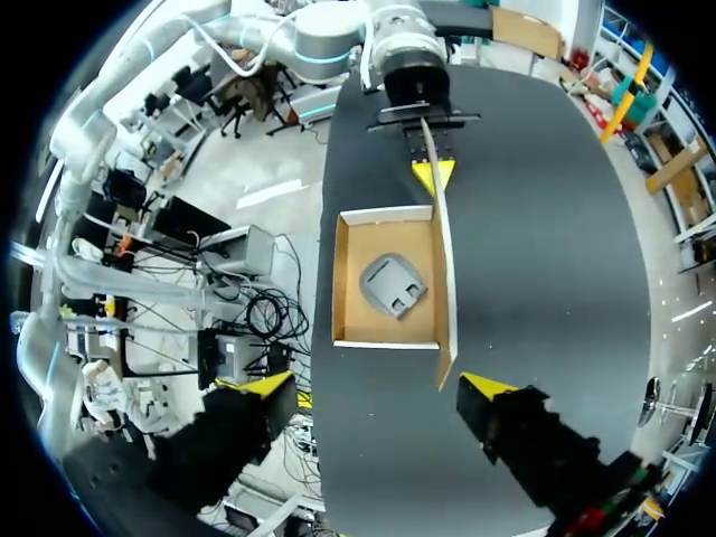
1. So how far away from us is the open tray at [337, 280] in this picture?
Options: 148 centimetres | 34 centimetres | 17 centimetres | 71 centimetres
34 centimetres
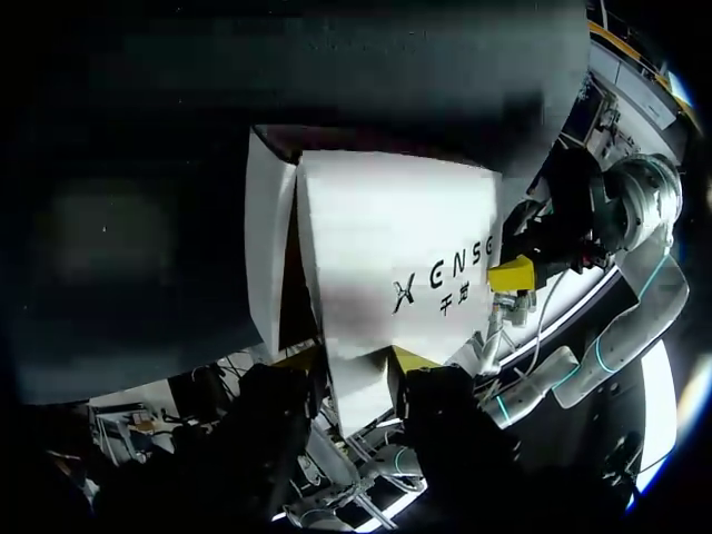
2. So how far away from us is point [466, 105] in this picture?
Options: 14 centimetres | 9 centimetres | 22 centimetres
14 centimetres
